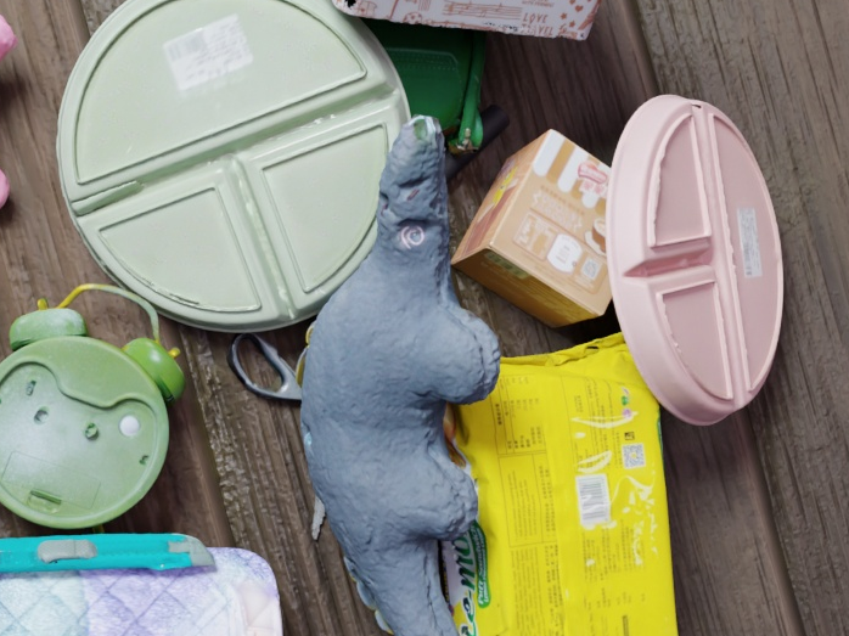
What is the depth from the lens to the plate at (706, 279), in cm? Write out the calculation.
Edge pixels: (696, 100), (694, 425)
True size across the view ≈ 22.3 cm
Size in the image = √((696 - 694)² + (425 - 100)²) = 325 px
Focal length ≈ 1120 px
Depth = focal length × true size / size in the image = 1120 × 22.3 / 325 = 76.8 cm
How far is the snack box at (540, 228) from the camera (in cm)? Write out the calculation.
Edge pixels: (598, 158), (510, 303)
True size across the view ≈ 11.7 cm
Size in the image = √((598 - 510)² + (303 - 158)²) = 170 px
Depth = focal length × true size / size in the image = 1120 × 11.7 / 170 = 77.1 cm
